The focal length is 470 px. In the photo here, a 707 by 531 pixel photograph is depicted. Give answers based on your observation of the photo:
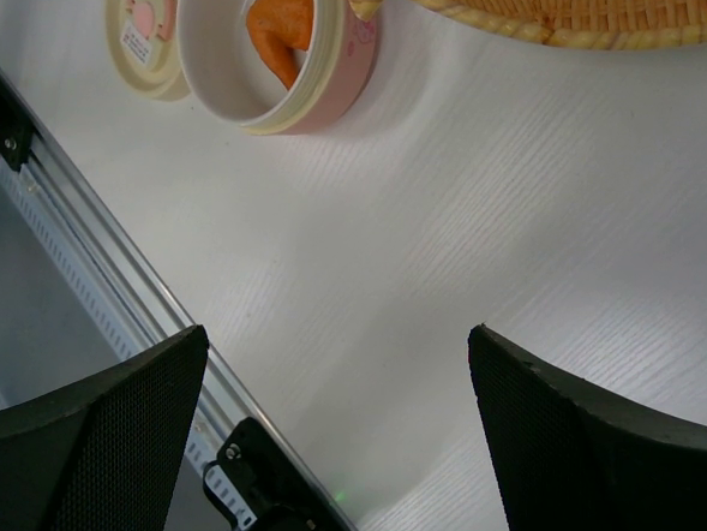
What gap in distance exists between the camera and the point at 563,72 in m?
0.22

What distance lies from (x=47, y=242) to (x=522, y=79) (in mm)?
548

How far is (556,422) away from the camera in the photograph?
0.293ft

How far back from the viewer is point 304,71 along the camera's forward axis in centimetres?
23.9

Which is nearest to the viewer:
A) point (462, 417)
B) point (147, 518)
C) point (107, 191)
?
point (147, 518)

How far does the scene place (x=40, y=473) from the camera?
0.07m

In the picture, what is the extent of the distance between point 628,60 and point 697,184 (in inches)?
2.43

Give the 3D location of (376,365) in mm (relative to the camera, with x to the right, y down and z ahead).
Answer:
(15, 67, 315)

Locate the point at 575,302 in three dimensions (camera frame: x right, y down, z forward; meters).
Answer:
(0.112, 0.019, 0.238)

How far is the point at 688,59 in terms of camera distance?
197 millimetres

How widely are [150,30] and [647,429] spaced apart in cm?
40.5

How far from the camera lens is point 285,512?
0.36m

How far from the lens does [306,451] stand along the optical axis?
1.210ft

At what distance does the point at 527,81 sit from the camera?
233 mm

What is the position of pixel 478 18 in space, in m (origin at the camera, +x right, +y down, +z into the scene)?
(0.053, -0.105, 0.202)

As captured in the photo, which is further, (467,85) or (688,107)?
(467,85)

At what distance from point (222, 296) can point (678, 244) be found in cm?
31.4

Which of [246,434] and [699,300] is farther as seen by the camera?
[246,434]

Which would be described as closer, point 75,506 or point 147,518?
point 75,506

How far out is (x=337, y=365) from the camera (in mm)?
334

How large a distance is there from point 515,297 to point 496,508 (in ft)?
0.44

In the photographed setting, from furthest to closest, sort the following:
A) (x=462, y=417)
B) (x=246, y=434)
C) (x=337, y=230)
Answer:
(x=246, y=434), (x=337, y=230), (x=462, y=417)

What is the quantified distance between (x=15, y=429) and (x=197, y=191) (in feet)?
1.10
